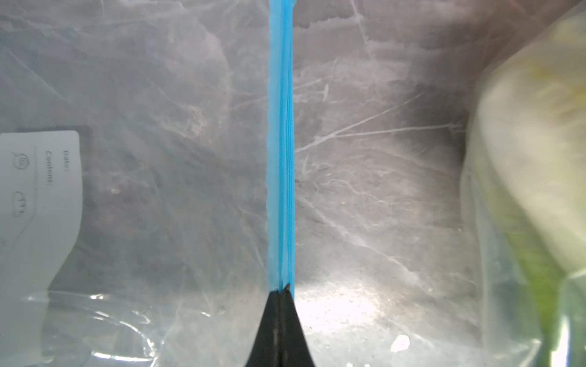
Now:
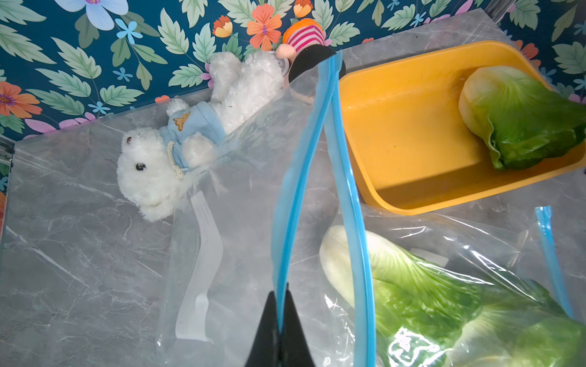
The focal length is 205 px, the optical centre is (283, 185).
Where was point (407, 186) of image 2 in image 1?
out of view
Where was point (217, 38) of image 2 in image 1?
out of view
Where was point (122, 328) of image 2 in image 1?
out of view
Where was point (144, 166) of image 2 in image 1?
out of view
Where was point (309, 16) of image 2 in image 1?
out of view
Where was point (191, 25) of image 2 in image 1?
out of view
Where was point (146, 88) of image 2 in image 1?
out of view
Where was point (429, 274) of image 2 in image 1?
out of view
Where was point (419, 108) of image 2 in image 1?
out of view
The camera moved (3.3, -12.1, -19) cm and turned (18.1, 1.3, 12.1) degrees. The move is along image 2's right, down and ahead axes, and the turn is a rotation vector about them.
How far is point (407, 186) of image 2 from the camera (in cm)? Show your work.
Match in image 1: out of view, so can't triangulate
Depth ≈ 36.8 cm
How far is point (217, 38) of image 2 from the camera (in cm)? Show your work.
Match in image 1: out of view, so can't triangulate
Depth ≈ 39.5 cm
